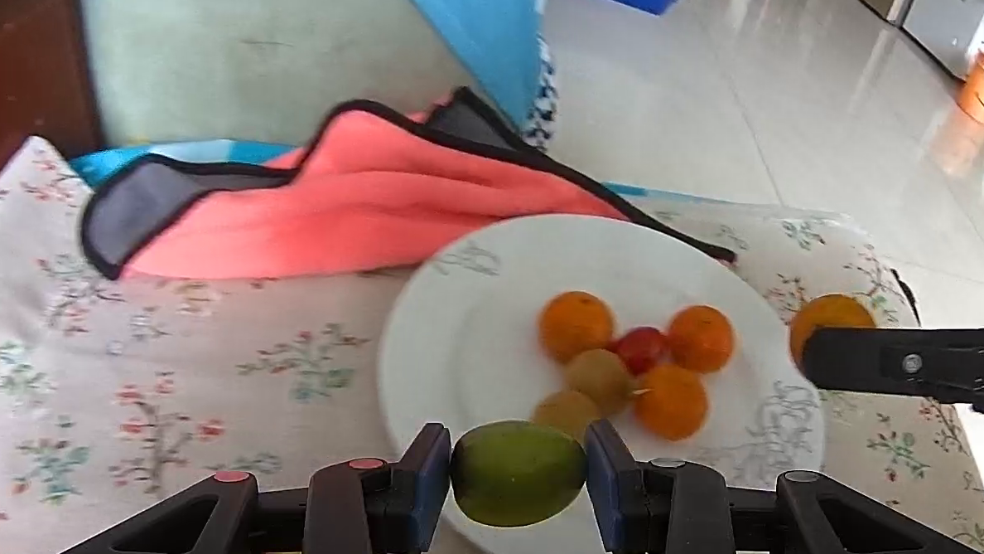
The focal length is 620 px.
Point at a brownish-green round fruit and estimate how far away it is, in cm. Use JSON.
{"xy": [596, 375], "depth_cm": 24.8}
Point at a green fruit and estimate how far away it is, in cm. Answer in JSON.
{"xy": [513, 473], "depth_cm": 14.1}
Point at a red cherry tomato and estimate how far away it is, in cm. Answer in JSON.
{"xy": [643, 349], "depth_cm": 27.0}
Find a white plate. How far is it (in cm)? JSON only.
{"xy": [463, 360], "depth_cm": 26.7}
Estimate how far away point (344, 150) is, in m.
0.322
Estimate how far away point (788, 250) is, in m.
0.383
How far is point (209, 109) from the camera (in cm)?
36.9
